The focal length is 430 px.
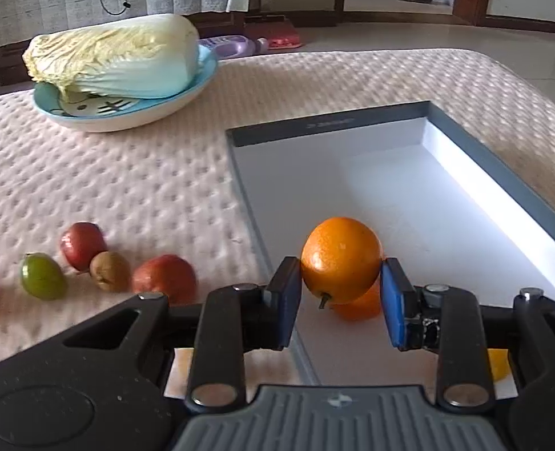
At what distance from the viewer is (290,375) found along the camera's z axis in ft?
0.674

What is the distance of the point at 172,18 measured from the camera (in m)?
0.373

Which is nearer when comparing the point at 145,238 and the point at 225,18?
the point at 145,238

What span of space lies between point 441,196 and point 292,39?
64.68 inches

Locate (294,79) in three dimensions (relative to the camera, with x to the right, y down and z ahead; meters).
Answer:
(0.017, -0.162, 0.456)

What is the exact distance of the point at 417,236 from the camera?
0.885 feet

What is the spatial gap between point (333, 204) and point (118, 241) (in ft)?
0.491

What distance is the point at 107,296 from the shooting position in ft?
0.789

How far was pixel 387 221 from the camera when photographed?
281 millimetres

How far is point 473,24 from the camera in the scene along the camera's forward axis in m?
2.269

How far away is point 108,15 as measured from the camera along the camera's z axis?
4.771ft

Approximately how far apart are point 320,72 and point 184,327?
1.397ft

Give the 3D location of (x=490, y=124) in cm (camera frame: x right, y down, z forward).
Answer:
(21.5, -10.0, 38.6)

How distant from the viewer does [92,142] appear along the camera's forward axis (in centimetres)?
36.4

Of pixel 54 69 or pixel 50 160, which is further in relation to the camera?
pixel 54 69

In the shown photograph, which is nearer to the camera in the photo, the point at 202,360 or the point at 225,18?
the point at 202,360

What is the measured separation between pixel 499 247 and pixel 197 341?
240 millimetres

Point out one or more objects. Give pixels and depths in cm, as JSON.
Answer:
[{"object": "quilted bench", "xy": [57, 182], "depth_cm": 32.1}, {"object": "red fruit", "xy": [81, 246], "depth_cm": 23.9}, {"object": "brown kiwi", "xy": [109, 270], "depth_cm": 23.3}, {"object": "green fruit", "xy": [41, 276], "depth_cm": 22.5}, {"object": "grey box", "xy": [525, 204], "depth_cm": 24.2}]
